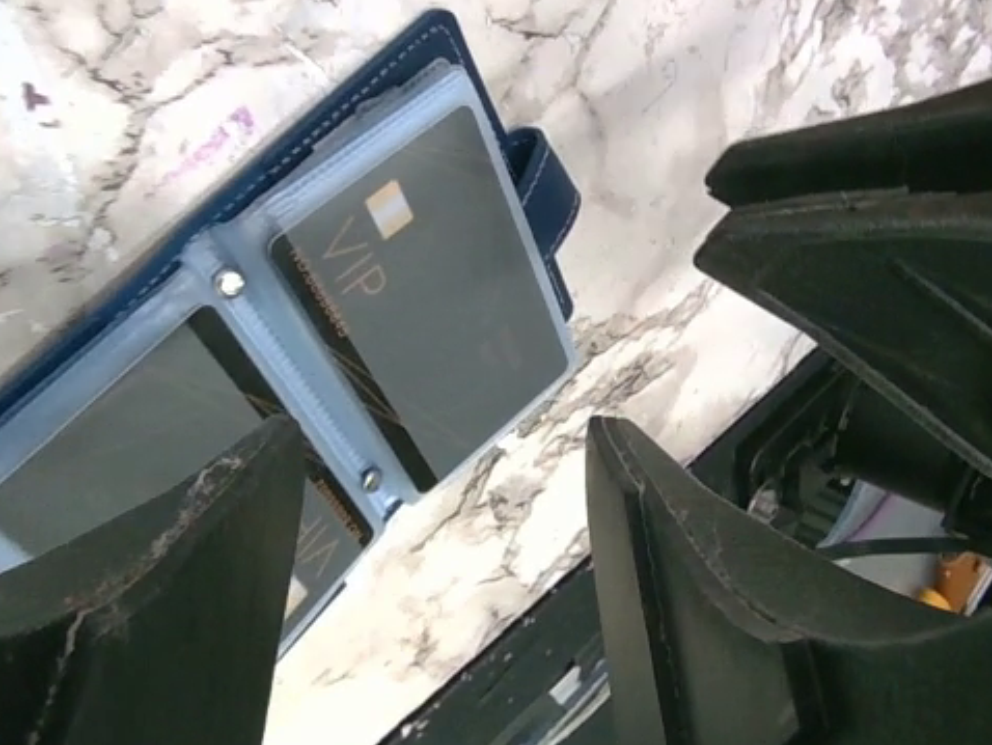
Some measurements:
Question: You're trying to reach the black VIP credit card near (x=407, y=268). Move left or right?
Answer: left

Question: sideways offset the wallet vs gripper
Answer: left by 2.4 cm

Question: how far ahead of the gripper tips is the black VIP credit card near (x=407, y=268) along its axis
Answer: 5.6 cm

